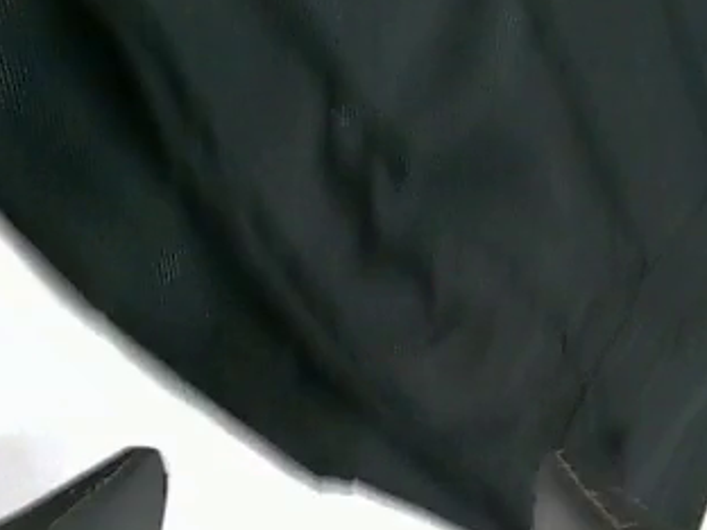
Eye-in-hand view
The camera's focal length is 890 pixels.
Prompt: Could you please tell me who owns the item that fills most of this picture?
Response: I can't tell who owns it from the photo.

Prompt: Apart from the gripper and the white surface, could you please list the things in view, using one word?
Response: Fabric

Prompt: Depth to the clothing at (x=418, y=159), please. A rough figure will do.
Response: 213 mm

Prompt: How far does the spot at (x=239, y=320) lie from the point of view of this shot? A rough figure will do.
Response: 201 mm

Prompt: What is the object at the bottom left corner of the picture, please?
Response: It appears to be one of the gripper's fingers.

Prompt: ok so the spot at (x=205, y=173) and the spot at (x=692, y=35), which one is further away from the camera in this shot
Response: The spot at (x=692, y=35)

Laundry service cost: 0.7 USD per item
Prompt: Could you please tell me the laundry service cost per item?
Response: 0.7 USD per item

